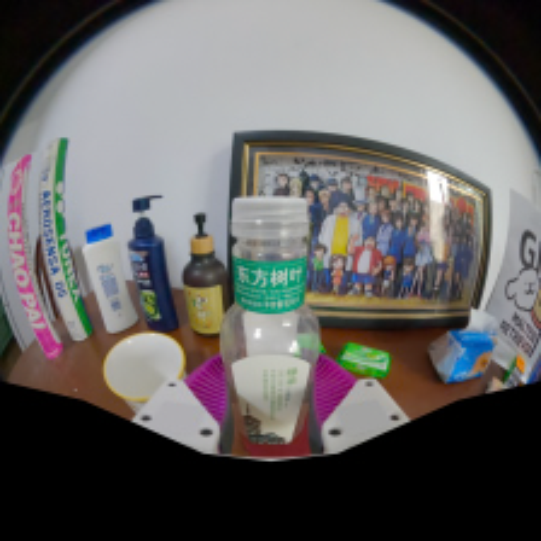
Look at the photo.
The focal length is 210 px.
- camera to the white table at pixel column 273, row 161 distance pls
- I can't see the white table here.
- What is the distance between the camera and point column 233, row 153?
- Roughly 31.1 centimetres from the viewpoint.
- Find the white cup and give the pixel.
- column 143, row 365
- Can you tell me which is farther away, point column 324, row 404 or the white bottle at pixel column 109, row 278?
- My answer is the white bottle at pixel column 109, row 278.
